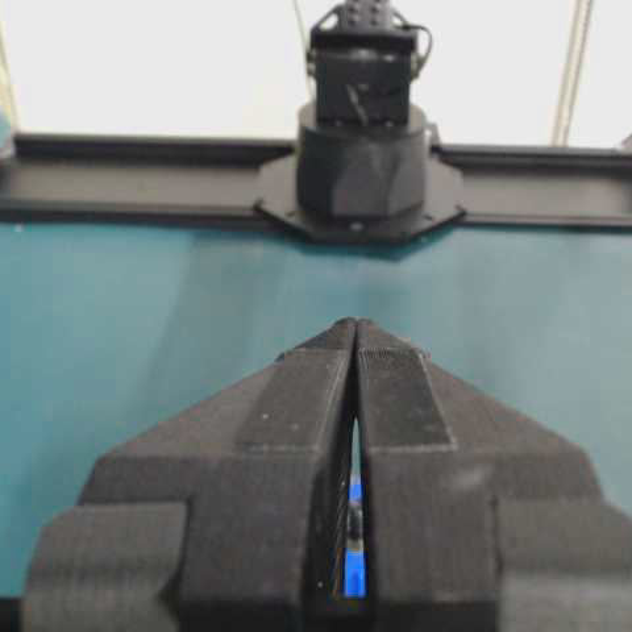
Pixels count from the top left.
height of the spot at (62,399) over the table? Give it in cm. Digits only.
0.0

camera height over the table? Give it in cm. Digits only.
37.2

